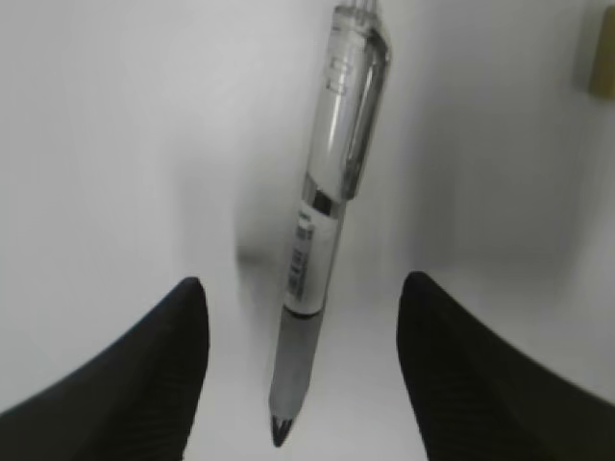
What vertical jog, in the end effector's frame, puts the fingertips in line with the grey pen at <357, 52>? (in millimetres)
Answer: 62mm up
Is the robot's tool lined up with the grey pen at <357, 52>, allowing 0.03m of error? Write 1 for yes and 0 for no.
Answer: 0
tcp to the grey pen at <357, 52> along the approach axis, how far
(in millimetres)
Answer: 17mm
